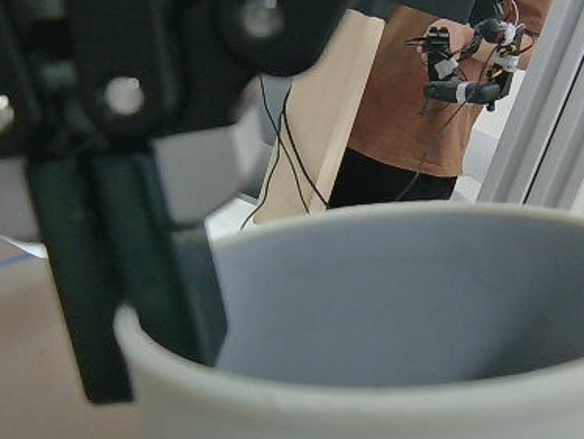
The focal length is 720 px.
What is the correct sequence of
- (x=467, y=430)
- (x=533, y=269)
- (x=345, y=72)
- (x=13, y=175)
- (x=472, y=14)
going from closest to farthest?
(x=467, y=430) < (x=13, y=175) < (x=533, y=269) < (x=472, y=14) < (x=345, y=72)

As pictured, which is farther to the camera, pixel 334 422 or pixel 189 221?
pixel 189 221

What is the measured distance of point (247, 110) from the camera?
0.11 m

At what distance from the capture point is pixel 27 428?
47.0 centimetres

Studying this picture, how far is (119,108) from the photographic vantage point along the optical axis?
9.6cm

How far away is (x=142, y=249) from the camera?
10.4cm

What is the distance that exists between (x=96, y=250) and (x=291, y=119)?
1136mm

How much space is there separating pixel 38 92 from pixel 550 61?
41.3 centimetres

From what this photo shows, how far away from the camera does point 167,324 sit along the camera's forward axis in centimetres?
10.7

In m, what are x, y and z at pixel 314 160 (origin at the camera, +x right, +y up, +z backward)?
(0.039, 0.101, -1.224)

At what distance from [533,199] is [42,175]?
0.42m

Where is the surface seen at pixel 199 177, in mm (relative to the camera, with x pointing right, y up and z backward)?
(-13, 6, -103)

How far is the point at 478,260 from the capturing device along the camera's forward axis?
0.470 feet

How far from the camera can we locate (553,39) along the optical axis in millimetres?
447

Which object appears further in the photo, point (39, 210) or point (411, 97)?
point (411, 97)

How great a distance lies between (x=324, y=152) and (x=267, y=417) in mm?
1151

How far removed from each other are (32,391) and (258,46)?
18.45 inches

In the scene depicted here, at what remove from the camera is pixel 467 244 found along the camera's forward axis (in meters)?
0.14

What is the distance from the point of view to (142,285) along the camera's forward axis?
10.5 cm

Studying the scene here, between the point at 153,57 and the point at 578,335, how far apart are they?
0.294ft

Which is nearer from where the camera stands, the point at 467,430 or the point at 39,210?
the point at 467,430

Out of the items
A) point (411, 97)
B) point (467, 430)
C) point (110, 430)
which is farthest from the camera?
point (411, 97)

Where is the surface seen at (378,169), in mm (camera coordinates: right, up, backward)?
(191, 110, -1583)
